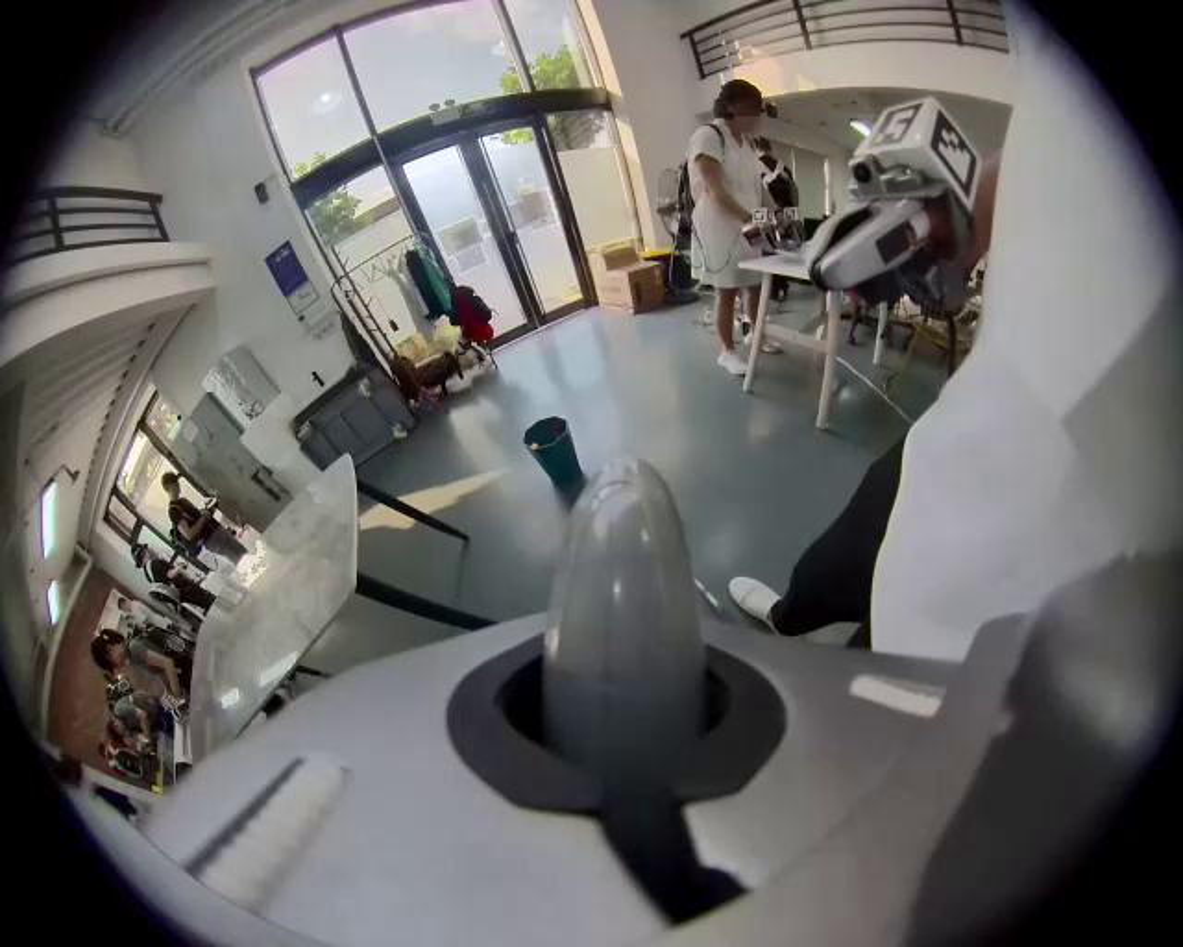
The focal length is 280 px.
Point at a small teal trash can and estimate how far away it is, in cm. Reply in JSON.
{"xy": [564, 461], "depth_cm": 125.4}
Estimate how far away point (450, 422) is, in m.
2.134
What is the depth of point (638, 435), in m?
1.448
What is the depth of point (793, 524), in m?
0.924
